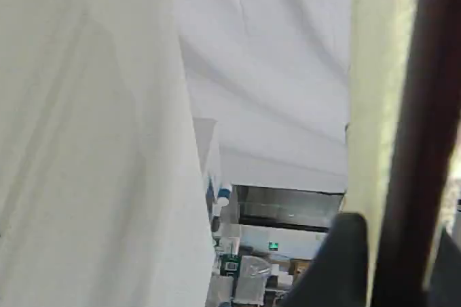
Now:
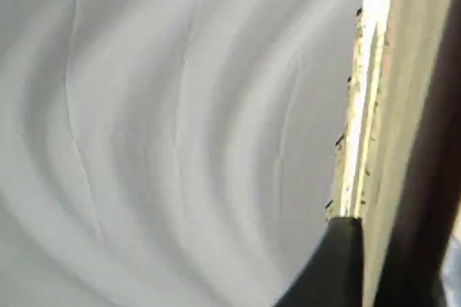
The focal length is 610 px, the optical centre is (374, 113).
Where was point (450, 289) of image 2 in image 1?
on the gripper
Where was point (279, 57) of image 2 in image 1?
out of view
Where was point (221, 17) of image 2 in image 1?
out of view
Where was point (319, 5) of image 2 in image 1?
out of view
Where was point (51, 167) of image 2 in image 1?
out of view
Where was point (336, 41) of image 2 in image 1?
out of view
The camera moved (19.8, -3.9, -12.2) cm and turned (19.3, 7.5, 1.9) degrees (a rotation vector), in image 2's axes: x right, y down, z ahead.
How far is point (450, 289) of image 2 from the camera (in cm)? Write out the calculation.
In image 1: it moves with the camera, so can't triangulate
Estimated depth ≈ 8.8 cm
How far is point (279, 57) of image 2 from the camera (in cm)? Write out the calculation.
In image 1: out of view, so can't triangulate
Estimated depth ≈ 143.9 cm
